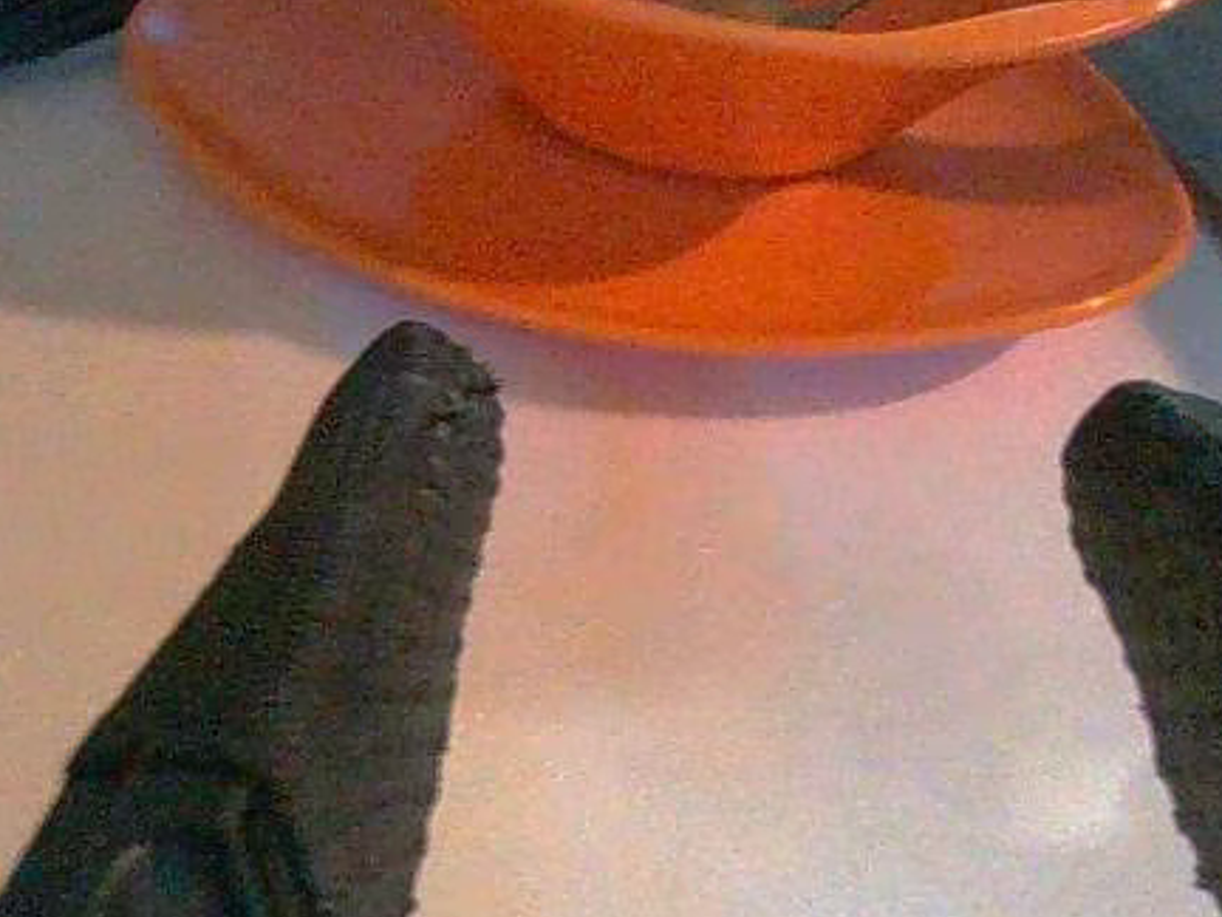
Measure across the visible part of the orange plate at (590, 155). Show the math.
Physical span ≈ 20.5 cm
Edge pixels: (131, 76), (1179, 257)
Apparent span = √((1179 - 131)² + (257 - 76)²) = 1064 px
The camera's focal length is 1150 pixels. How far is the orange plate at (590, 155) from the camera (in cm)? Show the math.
Depth = focal length · physical span / apparent span = 1150 · 20.5 / 1064 = 22.2 cm
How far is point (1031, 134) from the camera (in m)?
0.26
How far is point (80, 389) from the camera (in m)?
0.18
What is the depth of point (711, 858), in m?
0.14
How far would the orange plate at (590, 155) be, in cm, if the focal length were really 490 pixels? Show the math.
Depth = focal length · physical span / apparent span = 490 · 20.5 / 1064 = 9.4 cm
